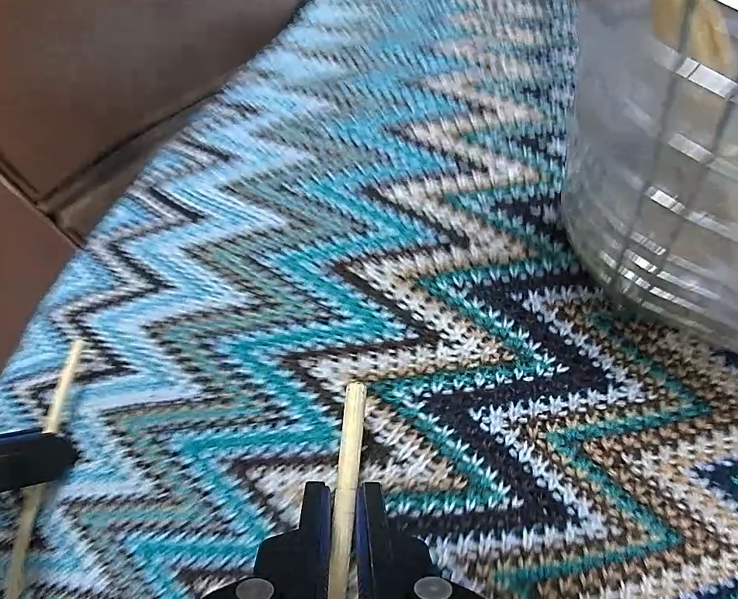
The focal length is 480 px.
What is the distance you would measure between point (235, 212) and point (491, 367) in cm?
13.4

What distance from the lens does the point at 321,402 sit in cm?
15.3

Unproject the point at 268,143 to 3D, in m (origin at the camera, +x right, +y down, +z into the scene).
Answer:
(-0.050, -0.081, 0.234)

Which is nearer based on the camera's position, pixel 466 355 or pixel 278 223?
pixel 466 355

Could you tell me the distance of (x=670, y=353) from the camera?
0.135m

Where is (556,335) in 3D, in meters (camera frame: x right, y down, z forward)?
(0.061, 0.010, 0.147)

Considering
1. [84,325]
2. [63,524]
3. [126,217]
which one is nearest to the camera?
[63,524]

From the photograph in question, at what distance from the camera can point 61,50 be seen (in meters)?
0.252

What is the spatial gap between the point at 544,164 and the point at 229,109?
0.183m

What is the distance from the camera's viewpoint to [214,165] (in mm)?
236

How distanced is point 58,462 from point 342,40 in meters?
0.285

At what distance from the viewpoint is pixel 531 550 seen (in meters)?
0.114

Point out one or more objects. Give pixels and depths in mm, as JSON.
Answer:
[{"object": "cloth", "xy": [486, 428], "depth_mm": 136}]

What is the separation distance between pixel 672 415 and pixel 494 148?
0.128 metres

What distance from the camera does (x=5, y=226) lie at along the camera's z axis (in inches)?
12.70

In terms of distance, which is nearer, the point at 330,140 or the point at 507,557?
the point at 507,557

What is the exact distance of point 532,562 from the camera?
11.2 cm

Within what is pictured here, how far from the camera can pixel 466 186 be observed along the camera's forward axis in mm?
188
